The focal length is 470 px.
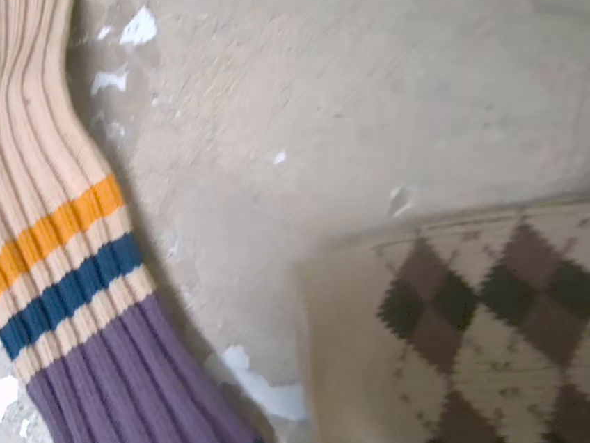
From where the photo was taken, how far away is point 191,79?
16.8cm

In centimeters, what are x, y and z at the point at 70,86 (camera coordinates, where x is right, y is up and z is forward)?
(-9.0, 5.2, 17.4)

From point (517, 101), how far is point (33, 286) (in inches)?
6.46

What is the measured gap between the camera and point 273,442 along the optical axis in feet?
0.48

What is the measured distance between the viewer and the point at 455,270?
147 mm

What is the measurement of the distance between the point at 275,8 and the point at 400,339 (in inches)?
4.24

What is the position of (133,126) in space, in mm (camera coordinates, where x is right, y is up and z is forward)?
(-60, 34, 168)

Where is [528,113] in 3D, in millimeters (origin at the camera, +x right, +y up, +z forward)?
(61, 28, 154)

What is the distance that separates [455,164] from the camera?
0.505ft

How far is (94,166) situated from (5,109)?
4.9cm

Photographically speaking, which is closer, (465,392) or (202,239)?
(465,392)

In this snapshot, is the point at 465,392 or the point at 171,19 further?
the point at 171,19

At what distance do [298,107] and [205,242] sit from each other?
0.05 metres

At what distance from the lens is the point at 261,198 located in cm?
15.8

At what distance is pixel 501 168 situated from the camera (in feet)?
0.50

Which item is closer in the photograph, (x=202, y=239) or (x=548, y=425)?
(x=548, y=425)

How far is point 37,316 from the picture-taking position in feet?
0.50

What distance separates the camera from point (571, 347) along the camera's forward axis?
14.3 centimetres

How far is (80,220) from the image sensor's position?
0.16 metres
